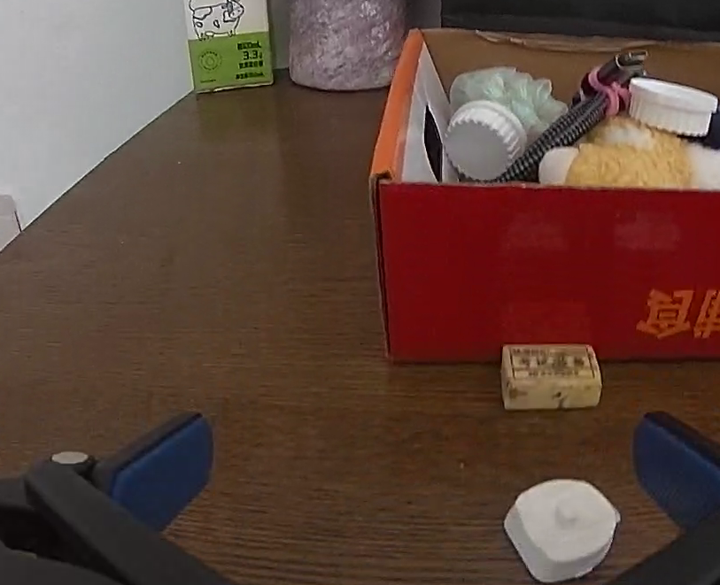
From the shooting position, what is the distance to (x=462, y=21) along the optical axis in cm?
46.9

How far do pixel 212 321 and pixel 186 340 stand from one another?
1.5 centimetres

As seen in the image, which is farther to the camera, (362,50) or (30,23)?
(30,23)

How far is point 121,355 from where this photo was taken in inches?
9.87

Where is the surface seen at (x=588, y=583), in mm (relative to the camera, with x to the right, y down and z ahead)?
(57, 76, 152)

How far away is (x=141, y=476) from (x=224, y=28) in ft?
1.61

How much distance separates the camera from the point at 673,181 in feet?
0.76

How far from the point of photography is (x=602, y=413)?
0.666 ft

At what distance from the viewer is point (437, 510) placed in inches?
7.07

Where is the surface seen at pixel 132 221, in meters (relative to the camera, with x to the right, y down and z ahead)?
(-0.126, -0.037, 0.348)

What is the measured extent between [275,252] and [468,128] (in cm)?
11.0

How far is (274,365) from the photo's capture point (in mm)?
239

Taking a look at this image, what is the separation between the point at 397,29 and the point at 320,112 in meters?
0.10

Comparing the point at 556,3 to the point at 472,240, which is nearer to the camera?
the point at 472,240

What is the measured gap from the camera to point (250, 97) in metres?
0.53

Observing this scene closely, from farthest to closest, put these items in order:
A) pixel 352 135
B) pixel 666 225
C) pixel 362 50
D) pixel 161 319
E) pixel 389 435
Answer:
pixel 362 50, pixel 352 135, pixel 161 319, pixel 389 435, pixel 666 225

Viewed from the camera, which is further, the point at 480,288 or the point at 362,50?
the point at 362,50

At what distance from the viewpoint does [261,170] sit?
15.48 inches

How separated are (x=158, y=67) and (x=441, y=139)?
0.44 meters

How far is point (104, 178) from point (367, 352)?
254mm

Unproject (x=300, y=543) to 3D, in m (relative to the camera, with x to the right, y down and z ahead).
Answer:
(-0.017, 0.069, 0.174)

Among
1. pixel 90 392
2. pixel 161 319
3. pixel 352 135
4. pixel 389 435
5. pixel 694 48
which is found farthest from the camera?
pixel 352 135

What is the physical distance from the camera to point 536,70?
0.38 metres
